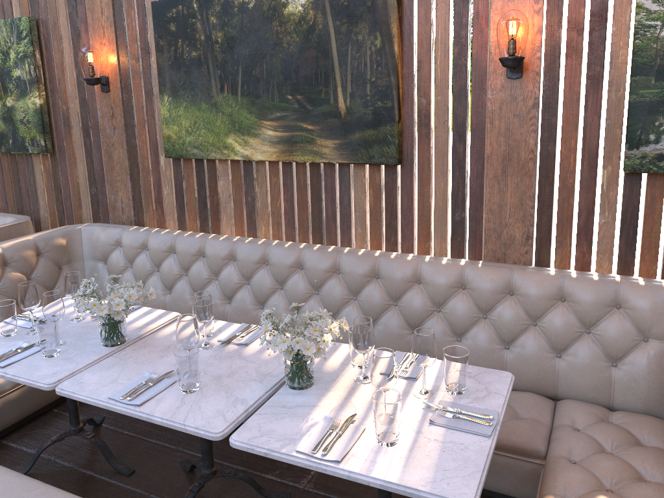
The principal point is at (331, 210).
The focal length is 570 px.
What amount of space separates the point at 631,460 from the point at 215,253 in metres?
2.44

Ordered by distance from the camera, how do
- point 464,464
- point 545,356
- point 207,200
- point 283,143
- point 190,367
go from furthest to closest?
point 207,200, point 283,143, point 545,356, point 190,367, point 464,464

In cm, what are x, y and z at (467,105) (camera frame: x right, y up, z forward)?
(70, 54, 298)

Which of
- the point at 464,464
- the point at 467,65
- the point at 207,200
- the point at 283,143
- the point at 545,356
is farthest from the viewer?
the point at 207,200

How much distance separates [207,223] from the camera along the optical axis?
3881 mm

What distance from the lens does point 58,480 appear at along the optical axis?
2.70 metres

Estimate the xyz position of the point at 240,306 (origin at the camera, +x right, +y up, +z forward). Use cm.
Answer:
(-56, -58, 349)

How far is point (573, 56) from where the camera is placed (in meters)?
2.71

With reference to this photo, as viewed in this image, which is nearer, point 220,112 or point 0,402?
point 0,402

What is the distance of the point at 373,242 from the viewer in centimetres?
337

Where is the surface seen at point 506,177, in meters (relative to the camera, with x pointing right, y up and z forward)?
(0.90, 0.17, 2.95)

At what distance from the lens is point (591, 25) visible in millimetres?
2655

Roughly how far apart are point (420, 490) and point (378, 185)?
192 centimetres

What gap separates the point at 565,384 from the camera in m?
2.71

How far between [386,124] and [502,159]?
637 mm

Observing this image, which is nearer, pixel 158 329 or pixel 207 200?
pixel 158 329

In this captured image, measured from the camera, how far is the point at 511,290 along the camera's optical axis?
2871 mm

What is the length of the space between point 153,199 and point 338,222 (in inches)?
56.8

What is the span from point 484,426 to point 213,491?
1388 millimetres

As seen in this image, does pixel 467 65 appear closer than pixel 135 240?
Yes

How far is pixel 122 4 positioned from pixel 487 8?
94.9 inches

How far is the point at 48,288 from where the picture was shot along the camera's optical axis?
3844mm

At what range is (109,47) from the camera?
394 cm
